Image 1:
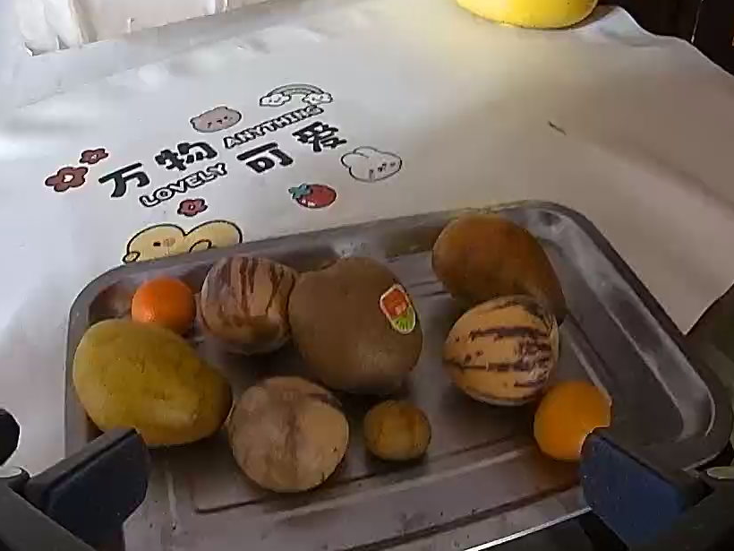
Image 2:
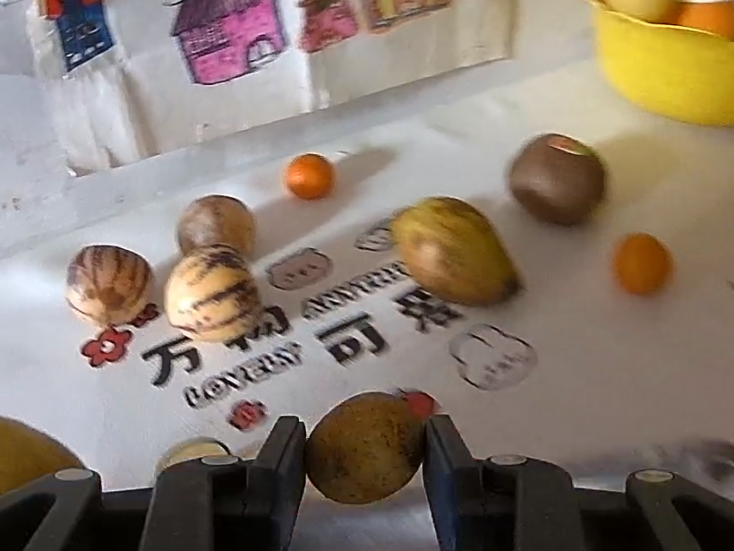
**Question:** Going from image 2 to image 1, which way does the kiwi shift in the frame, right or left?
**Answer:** left

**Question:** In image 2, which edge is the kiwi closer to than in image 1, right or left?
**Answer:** right

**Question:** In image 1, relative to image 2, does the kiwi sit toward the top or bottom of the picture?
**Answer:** bottom

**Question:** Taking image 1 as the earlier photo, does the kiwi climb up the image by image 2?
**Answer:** yes

